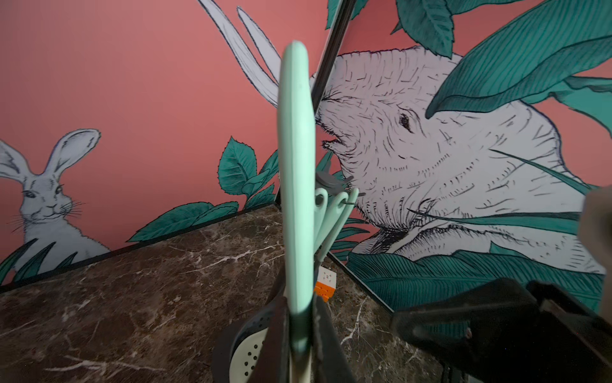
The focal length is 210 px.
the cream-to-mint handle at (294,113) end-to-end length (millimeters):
101
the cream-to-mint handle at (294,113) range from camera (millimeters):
64
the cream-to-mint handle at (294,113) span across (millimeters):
11
